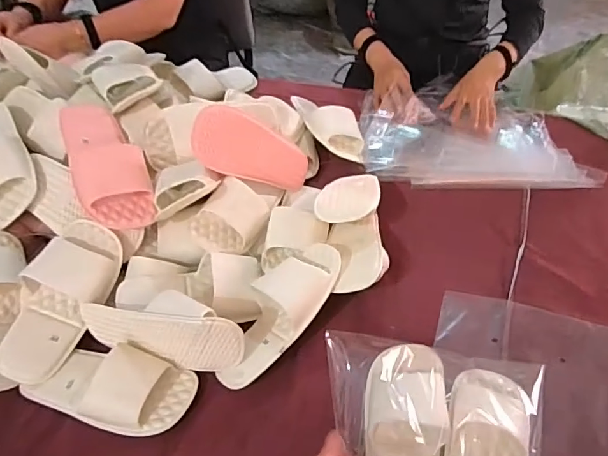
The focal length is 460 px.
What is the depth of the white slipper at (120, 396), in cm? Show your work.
Edges: (19, 390), (198, 380)
True size parallel to the image plane ≈ 22.8 cm
Apparent size = √((198 - 19)² + (390 - 380)²) = 179 px
Depth = focal length · true size / apparent size = 460 · 22.8 / 179 = 58.6 cm
